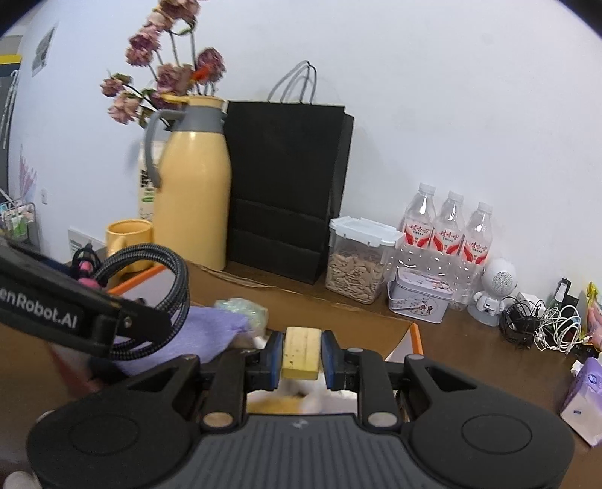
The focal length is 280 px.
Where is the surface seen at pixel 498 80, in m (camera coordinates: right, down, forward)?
(0.406, -0.395, 0.366)

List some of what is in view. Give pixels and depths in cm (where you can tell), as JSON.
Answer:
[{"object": "white robot toy", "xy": [496, 289], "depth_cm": 46.2}, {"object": "yellow block", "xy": [301, 354]}, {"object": "box", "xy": [338, 312], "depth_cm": 32.6}]

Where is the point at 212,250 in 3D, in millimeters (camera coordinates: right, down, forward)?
(-155, -37, 465)

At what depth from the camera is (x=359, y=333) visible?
32.9 cm

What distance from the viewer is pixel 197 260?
452 mm

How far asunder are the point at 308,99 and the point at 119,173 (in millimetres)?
682

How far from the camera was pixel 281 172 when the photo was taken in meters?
0.485

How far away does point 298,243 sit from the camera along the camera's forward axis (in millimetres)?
511

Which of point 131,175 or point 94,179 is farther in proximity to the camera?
point 94,179

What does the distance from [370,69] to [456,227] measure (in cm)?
37.0

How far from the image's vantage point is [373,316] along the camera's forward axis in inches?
12.45

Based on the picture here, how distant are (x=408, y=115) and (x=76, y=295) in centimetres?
58.5

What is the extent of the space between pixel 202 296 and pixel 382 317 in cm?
24.3

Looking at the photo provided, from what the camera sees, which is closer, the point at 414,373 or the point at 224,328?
the point at 414,373

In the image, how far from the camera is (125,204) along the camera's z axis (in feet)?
2.589

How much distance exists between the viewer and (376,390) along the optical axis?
0.230 ft

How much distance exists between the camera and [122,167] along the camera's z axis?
2.456 ft

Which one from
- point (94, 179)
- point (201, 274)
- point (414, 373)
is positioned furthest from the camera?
point (94, 179)
